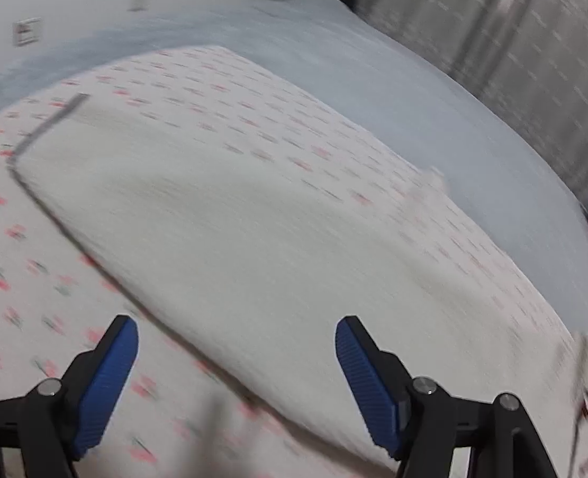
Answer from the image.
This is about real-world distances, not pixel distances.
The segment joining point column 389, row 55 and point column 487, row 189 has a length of 0.561 m.
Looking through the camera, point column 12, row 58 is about 0.612 m away.
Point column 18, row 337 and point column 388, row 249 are 0.290 m apart.
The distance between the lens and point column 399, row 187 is 0.364 m.
